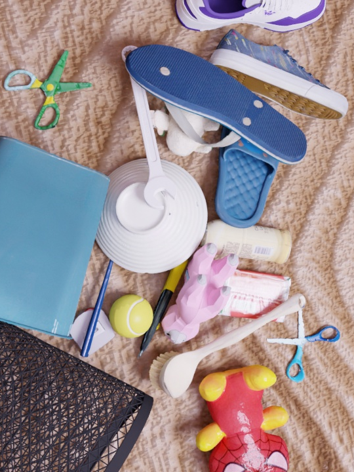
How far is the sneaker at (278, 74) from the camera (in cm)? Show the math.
Opposite edges: (219, 42), (345, 114)
Actual span across the line of sight: about 22.8 cm
Span in pixels = sqrt((345 - 219)^2 + (114 - 42)^2) = 145 px
Focal length: about 600 px
Depth = focal length * actual span / span in pixels = 600 * 22.8 / 145 = 94.3 cm
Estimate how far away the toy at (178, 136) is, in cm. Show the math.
Opposite edges: (152, 110), (215, 131)
Actual span across the line of sight: about 10.2 cm
Span in pixels = sqrt((215 - 152)^2 + (131 - 110)^2) = 66 px
Depth = focal length * actual span / span in pixels = 600 * 10.2 / 66 = 92.7 cm
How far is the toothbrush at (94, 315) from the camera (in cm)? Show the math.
Opposite edges: (110, 260), (83, 357)
Actual span across the line of sight: about 15.2 cm
Span in pixels = sqrt((110 - 83)^2 + (357 - 260)^2) = 101 px
Depth = focal length * actual span / span in pixels = 600 * 15.2 / 101 = 90.3 cm
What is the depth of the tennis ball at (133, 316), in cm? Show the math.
Opposite edges: (108, 316), (153, 316)
Actual span across the line of sight: about 6.7 cm
Span in pixels = 153 - 108 = 45 px
Depth = focal length * actual span / span in pixels = 600 * 6.7 / 45 = 89.3 cm
